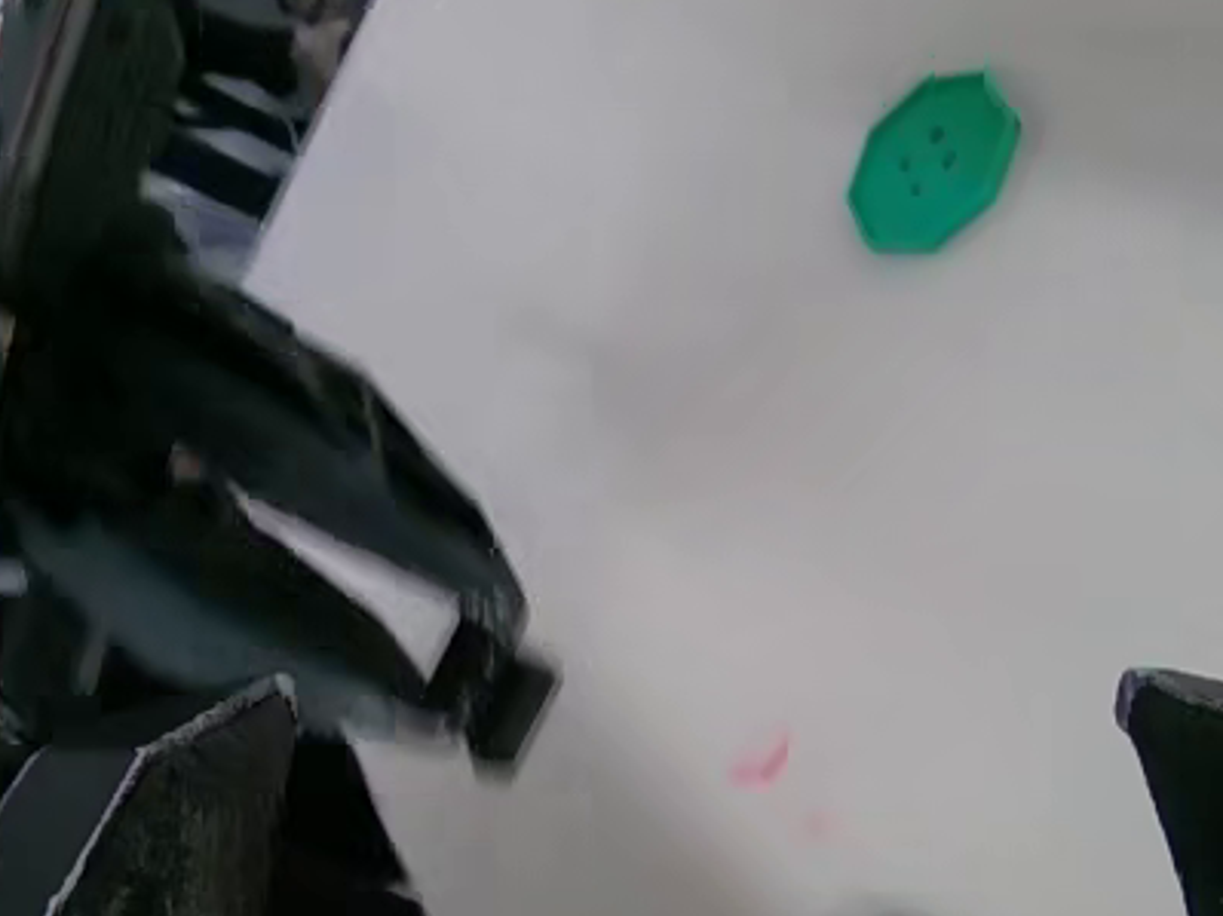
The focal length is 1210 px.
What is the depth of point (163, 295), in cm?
16.0
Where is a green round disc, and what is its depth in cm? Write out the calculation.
Location: (939, 163)
Opposite edges: (860, 228), (1004, 100)
Span in pixels = √((1004 - 860)² + (228 - 100)²) = 193 px
Real span ≈ 4.4 cm
Distance from the camera = focal length × real span / span in pixels = 1210 × 4.4 / 193 = 27.6 cm
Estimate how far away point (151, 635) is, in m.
0.15
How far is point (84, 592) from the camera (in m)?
0.15
